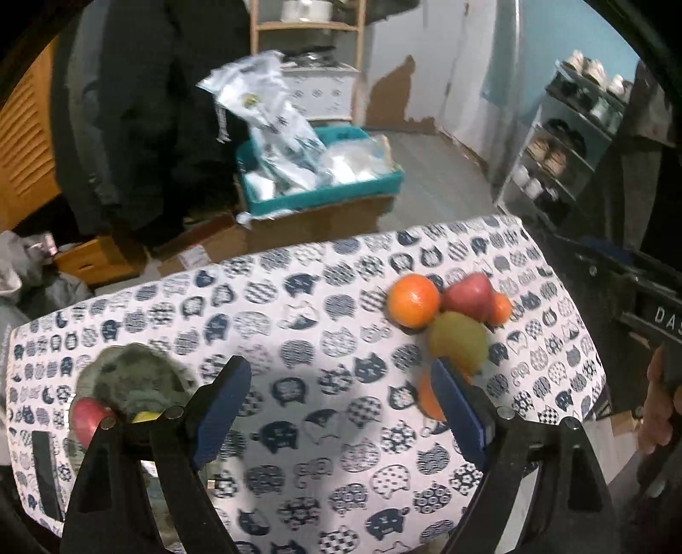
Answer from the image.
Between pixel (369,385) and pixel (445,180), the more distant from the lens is pixel (445,180).
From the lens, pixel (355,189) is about fifty-two centimetres away.
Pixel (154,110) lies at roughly thirty-two centimetres from the camera.
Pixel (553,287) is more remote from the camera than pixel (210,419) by twenty-nine centimetres.
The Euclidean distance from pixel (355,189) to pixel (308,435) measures forty-six centimetres.
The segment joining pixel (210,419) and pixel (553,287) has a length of fifty-two centimetres.
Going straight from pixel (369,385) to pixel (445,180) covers one hundred twenty-nine centimetres.
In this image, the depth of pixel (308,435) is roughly twenty-four centimetres.
